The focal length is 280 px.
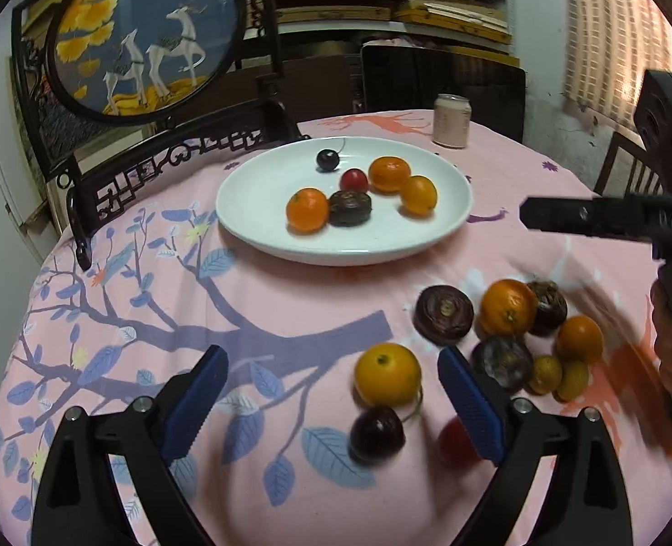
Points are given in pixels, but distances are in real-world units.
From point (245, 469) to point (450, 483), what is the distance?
10.6 centimetres

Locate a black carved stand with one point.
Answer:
(146, 45)

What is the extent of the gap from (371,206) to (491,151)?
1.071ft

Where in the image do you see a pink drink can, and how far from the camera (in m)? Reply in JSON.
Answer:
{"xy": [452, 120], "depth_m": 0.379}

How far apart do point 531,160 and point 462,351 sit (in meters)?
0.42

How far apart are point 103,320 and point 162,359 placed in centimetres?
9.6

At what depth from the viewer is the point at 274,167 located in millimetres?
324

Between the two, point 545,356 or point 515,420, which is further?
point 545,356

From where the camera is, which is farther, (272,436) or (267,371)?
(267,371)

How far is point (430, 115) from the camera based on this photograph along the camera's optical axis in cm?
57.2

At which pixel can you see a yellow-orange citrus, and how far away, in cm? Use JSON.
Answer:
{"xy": [387, 374], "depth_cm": 12.4}

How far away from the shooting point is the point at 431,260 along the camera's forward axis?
0.22m

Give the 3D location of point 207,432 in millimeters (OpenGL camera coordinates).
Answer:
(-72, -90, -127)

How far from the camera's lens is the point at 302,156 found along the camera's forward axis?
0.34 meters

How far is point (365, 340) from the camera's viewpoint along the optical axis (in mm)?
172

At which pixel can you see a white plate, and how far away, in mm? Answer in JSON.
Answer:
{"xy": [259, 204], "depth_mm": 279}

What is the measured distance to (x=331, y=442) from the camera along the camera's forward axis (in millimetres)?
127

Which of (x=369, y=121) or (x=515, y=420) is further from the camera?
(x=369, y=121)

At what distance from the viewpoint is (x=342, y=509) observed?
10.0cm

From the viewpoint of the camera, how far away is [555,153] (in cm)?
109.3

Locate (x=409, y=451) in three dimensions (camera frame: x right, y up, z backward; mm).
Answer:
(38, -93, -120)

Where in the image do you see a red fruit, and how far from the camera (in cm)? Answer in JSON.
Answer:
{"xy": [455, 440], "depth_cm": 10.9}

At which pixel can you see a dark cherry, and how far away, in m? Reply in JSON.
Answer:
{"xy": [377, 434], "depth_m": 0.105}
